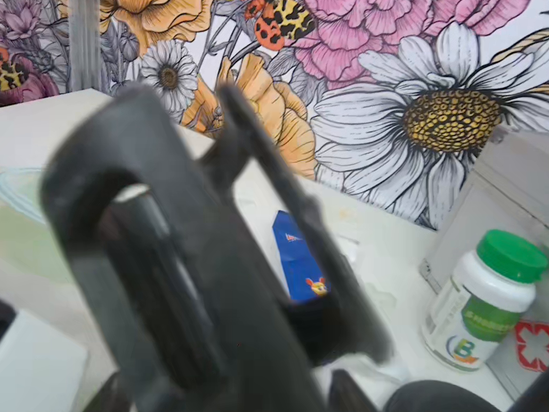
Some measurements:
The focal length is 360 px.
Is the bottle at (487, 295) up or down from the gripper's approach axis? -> Down.
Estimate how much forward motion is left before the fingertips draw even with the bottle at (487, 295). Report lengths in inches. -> 5.5 in.
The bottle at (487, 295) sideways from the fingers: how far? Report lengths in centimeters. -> 19.0 cm to the right.
